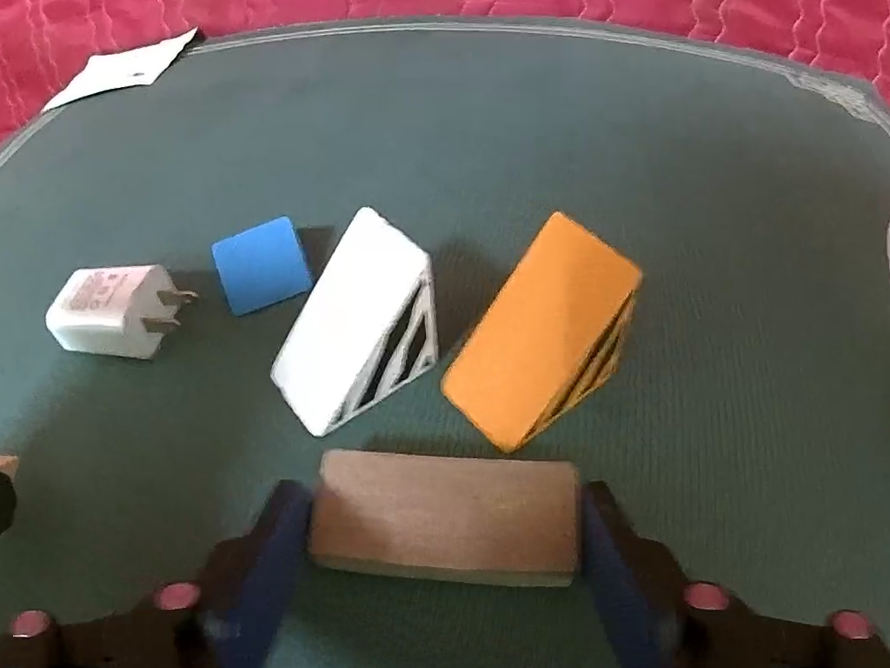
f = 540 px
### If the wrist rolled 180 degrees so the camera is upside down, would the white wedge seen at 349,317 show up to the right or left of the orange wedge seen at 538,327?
Right

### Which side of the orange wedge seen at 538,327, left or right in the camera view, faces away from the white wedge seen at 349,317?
Right

